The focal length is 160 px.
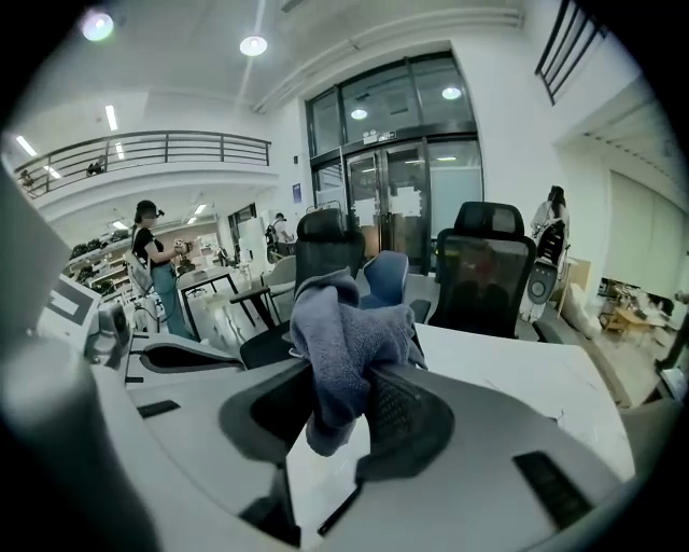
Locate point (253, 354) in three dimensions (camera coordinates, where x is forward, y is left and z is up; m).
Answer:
(0.767, 0.465, -0.399)

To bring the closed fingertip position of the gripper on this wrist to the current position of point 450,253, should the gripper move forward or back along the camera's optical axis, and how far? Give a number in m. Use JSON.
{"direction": "forward", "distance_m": 0.633}

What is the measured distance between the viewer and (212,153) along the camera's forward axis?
2.474 m

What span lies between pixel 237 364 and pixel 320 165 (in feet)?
14.010

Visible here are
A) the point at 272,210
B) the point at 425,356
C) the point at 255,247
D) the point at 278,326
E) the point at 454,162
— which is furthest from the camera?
the point at 255,247

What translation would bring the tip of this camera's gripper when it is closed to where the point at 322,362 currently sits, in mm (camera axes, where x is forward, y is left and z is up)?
(-30, 2, 11)

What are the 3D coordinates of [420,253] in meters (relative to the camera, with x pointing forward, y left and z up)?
(2.860, -1.506, 0.486)

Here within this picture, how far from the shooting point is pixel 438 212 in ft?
8.022

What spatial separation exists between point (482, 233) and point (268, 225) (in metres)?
4.301

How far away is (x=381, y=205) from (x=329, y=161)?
160.4 centimetres

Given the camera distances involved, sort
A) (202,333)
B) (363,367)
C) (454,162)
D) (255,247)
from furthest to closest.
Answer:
(255,247), (454,162), (202,333), (363,367)

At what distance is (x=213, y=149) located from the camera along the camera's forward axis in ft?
8.060

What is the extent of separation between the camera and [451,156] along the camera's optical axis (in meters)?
1.999

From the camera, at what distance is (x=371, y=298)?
134.9 cm

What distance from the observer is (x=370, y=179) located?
2.889 m

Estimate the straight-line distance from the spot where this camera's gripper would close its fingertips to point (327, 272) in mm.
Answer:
785

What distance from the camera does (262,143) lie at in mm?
3289

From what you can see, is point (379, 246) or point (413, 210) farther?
point (379, 246)

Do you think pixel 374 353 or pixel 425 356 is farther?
pixel 425 356

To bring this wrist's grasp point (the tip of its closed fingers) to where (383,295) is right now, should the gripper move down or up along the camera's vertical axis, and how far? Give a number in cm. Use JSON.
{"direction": "down", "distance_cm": 7.6}

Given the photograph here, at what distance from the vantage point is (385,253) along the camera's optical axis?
1261 millimetres

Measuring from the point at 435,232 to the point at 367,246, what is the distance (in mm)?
1384

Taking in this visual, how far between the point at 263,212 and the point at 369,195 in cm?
286.6

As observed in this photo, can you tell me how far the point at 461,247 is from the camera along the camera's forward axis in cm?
70.2

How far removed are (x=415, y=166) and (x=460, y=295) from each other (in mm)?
2732

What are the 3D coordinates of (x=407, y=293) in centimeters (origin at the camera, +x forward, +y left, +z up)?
(235.8, -101.8, -21.5)

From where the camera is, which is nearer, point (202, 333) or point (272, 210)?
point (202, 333)
